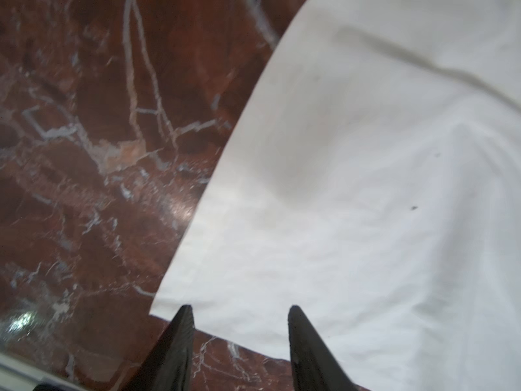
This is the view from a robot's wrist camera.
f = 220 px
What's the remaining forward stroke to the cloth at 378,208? about 5.8 cm
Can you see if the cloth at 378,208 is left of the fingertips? no
